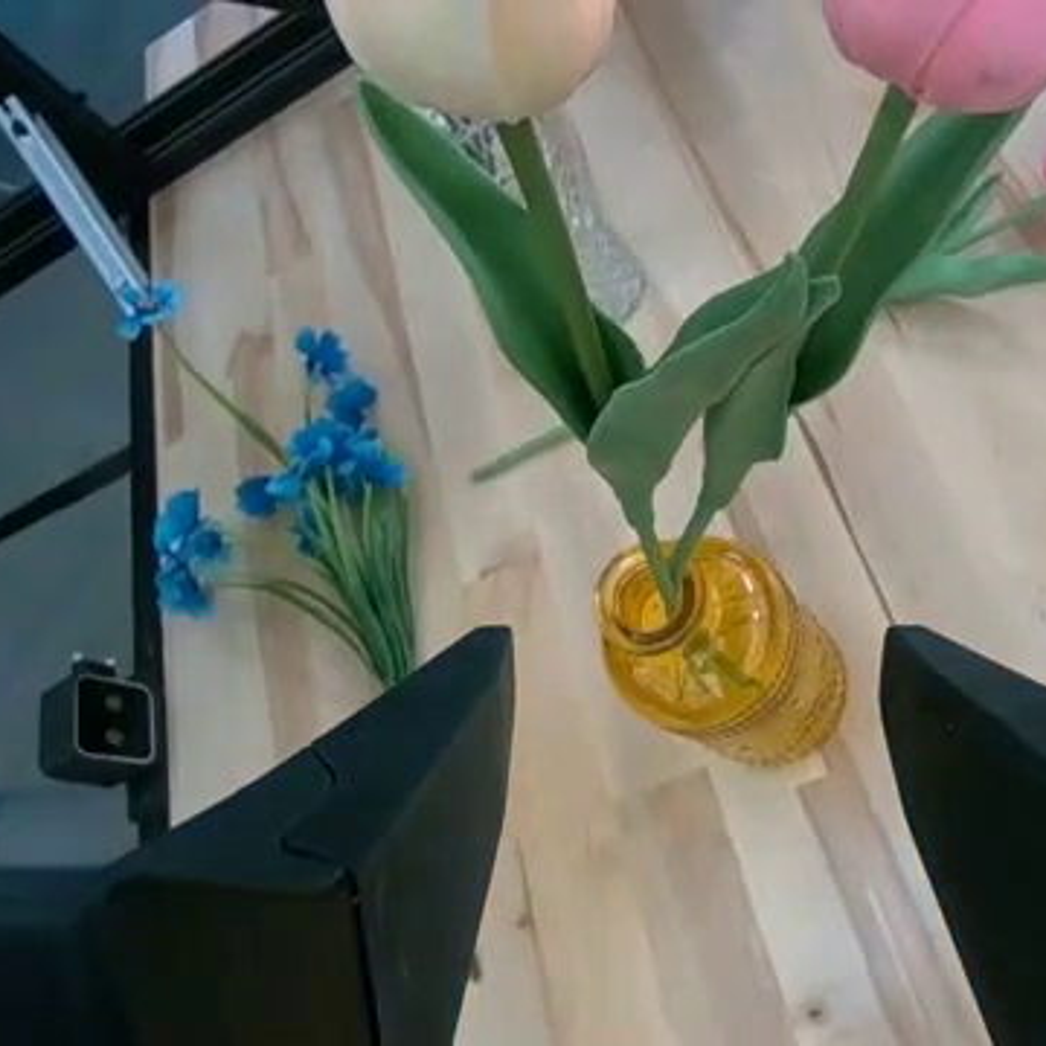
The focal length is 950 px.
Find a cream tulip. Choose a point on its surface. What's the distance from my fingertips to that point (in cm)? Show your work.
Where the fingertips would meet: at (719, 676), depth ≈ 10.9 cm
Cream tulip: at (483, 59), depth ≈ 9.9 cm
Forward = object depth - fingertip depth = 9.9 - 10.9 = -1.0 cm
Right of the fingertips ≈ -2.6 cm
Down from the fingertips ≈ -6.6 cm
Distance = sqrt(forward^2 + right^2 + down^2) = sqrt((-1.0)^2 + (-2.6)^2 + (-6.6)^2) = 7.2 cm
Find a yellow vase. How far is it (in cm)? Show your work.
Location: (724, 669)
Edges: (677, 734), (763, 563)
Apparent size = sqrt((763 - 677)^2 + (734 - 563)^2) = 191 px
Physical size ≈ 5.9 cm
Depth = focal length * physical size / apparent size = 950 * 5.9 / 191 = 29.3 cm
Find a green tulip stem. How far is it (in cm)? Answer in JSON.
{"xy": [573, 277], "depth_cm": 14.9}
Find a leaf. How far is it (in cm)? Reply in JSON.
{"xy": [948, 274], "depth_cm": 40.1}
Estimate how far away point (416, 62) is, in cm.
10.0
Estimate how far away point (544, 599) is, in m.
0.43
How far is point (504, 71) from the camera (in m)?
0.10
